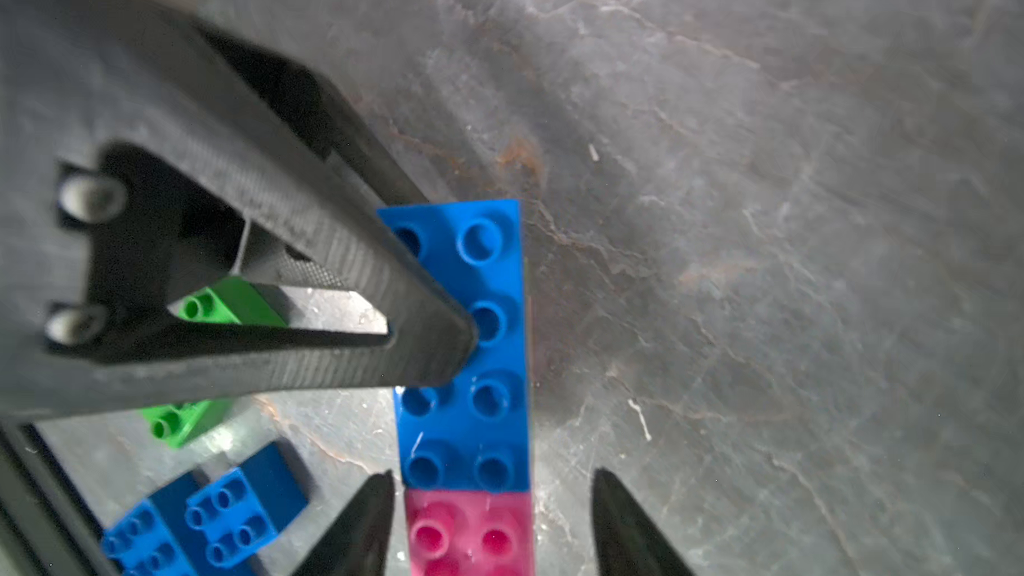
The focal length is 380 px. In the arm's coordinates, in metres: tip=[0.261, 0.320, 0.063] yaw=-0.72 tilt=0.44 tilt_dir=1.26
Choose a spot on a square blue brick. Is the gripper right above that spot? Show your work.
Square blue brick: pixel (464, 423)
Going straight down, the gripper lands at: (496, 492)
Gap right in the picture ≈ -0.006 m
Gap up in the picture ≈ 0.020 m
Picture right, in the arm's axes = (cos(yaw), sin(yaw)) = (cos(-0.72), sin(-0.72)) = (0.752, -0.659)
Picture up, in the arm's axes = (-sin(yaw), cos(yaw)) = (0.659, 0.752)
Move = gap right * picture right + gap up * picture up = -0.006 * (0.752, -0.659) + 0.020 * (0.659, 0.752) = (0.009, 0.019) m
New position = tip + move = (0.261, 0.320) + (0.009, 0.019) = (0.270, 0.339) m
Distance to move = sqrt(0.009^2 + 0.019^2) = 0.021 m
Lined up (within 0.02 m)? 0.021 >= 0.02, so no
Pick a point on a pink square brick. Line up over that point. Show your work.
Pink square brick: pixel (467, 528)
Going straight down, the gripper lands at: (496, 492)
Gap right in the picture ≈ -0.005 m
Gap up in the picture ≈ -0.005 m
Picture right, in the arm's axes = (cos(yaw), sin(yaw)) = (cos(-0.72), sin(-0.72)) = (0.752, -0.659)
Picture up, in the arm's axes = (-sin(yaw), cos(yaw)) = (0.659, 0.752)
Move = gap right * picture right + gap up * picture up = -0.005 * (0.752, -0.659) + (-0.005) * (0.659, 0.752) = (-0.007, 0.000) m
New position = tip + move = (0.261, 0.320) + (-0.007, 0.000) = (0.254, 0.320) m
Distance to move = sqrt((-0.007)^2 + 0.000^2) = 0.007 m
Lined up before moving (within 0.02 m)? 0.007 < 0.02, so yes
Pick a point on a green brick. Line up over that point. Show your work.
Green brick: pixel (223, 303)
Going straight down, the gripper lands at: (496, 492)
Gap right in the picture ≈ -0.115 m
Gap up in the picture ≈ 0.037 m
Picture right, in the arm's axes = (cos(yaw), sin(yaw)) = (cos(-0.72), sin(-0.72)) = (0.752, -0.659)
Picture up, in the arm's axes = (-sin(yaw), cos(yaw)) = (0.659, 0.752)
Move = gap right * picture right + gap up * picture up = -0.115 * (0.752, -0.659) + 0.037 * (0.659, 0.752) = (-0.062, 0.104) m
New position = tip + move = (0.261, 0.320) + (-0.062, 0.104) = (0.199, 0.424) m
Distance to move = sqrt((-0.062)^2 + 0.104^2) = 0.121 m
Lined up before moving (within 0.02 m)? 0.121 >= 0.02, so no
